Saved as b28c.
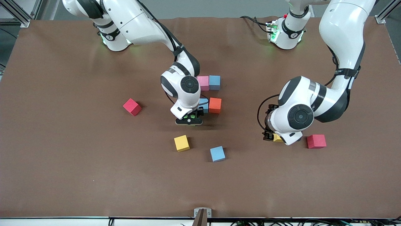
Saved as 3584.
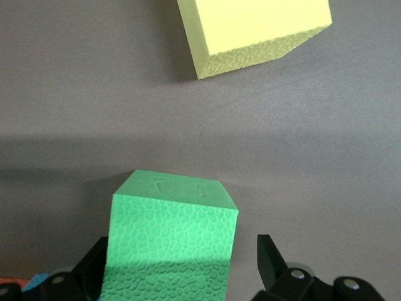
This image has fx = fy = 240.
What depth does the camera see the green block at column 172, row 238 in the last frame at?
It's 11.3 centimeters away.
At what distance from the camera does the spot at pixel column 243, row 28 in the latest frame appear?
About 10.9 centimeters.
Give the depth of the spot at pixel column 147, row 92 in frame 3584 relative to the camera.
Estimated at 16.5 centimeters.
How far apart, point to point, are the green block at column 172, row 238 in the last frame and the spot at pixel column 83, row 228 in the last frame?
About 9.2 centimeters apart.
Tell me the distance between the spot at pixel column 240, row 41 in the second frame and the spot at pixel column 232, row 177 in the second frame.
Just about 9.6 centimeters.
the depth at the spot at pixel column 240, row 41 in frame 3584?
It's about 11.0 centimeters away.
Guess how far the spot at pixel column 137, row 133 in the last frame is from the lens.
The spot at pixel column 137, row 133 in the last frame sits about 16.7 centimeters away.
